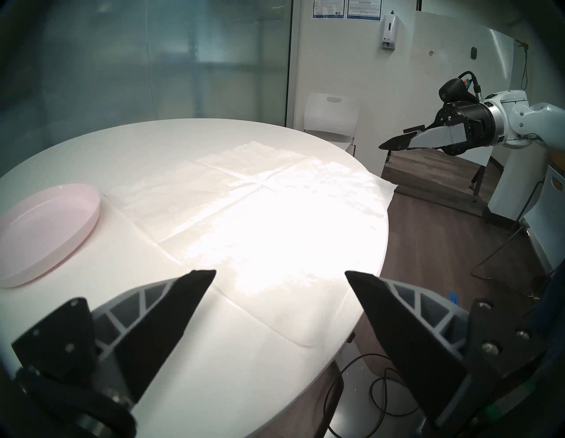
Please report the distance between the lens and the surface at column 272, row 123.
Approx. 182.9 cm
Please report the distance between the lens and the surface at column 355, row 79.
Approx. 165.1 cm
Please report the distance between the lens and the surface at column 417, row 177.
Approx. 237.2 cm
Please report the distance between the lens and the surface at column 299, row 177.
Approx. 34.1 cm
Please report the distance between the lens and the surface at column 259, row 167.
Approx. 36.8 cm
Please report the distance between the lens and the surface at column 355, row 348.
Approx. 73.1 cm
